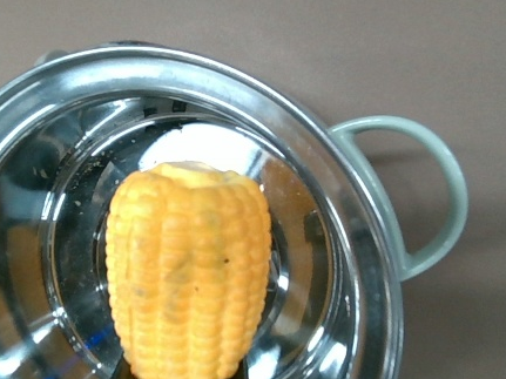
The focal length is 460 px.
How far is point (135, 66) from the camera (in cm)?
19.8
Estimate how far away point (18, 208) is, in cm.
26.3
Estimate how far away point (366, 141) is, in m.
0.30
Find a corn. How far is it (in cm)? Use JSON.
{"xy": [187, 251], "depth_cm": 12.2}
